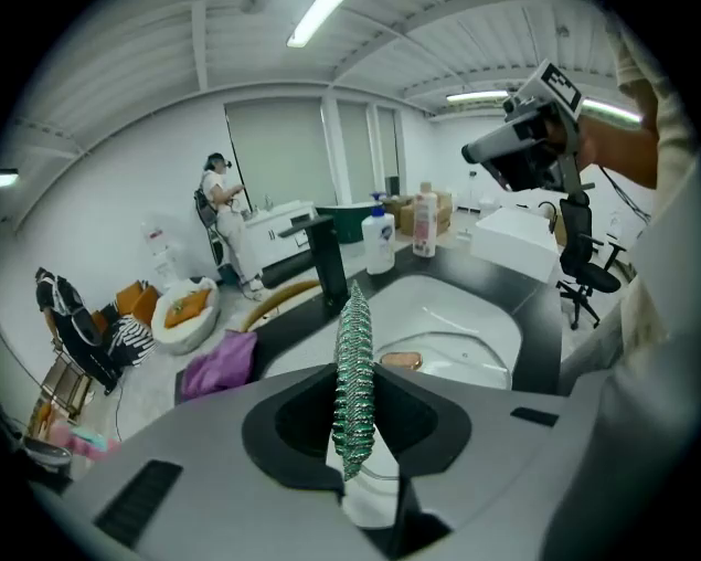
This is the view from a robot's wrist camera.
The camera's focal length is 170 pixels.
Q1. what is the distance from camera to the surface at x=399, y=229 minus the distance to the surface at x=222, y=235
[m]
A1. 1.28 m

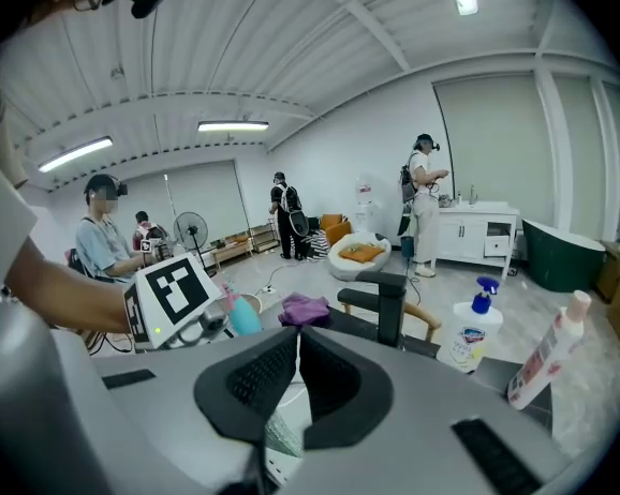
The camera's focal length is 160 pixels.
Q2. what is the distance from camera to the surface at x=279, y=149 minus the distance to the surface at x=202, y=315
[m]
A2. 3.70 m

